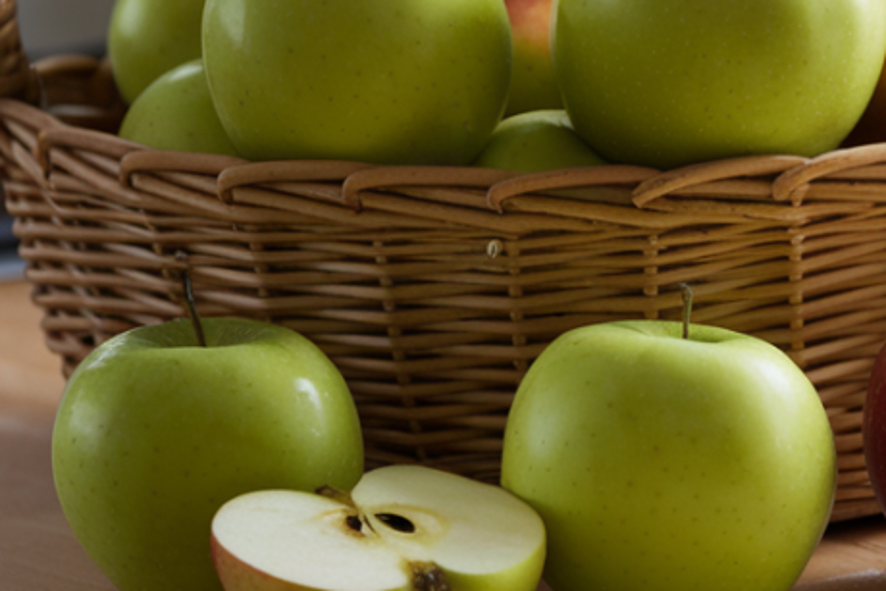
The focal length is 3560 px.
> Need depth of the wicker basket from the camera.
88.1 centimetres.
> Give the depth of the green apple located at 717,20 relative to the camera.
86.3 centimetres.
